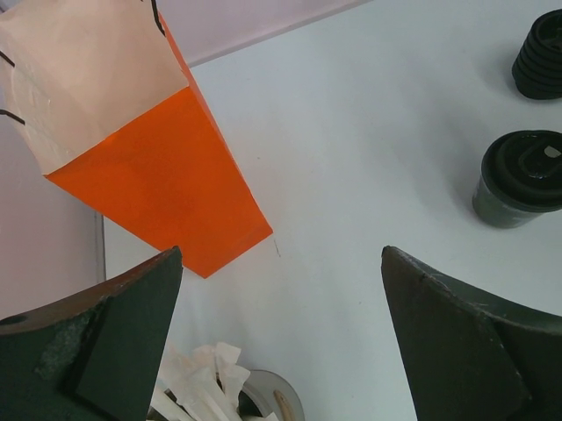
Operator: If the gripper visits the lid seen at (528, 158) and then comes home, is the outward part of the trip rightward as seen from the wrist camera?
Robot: Yes
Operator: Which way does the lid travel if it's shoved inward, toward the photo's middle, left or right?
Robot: Left
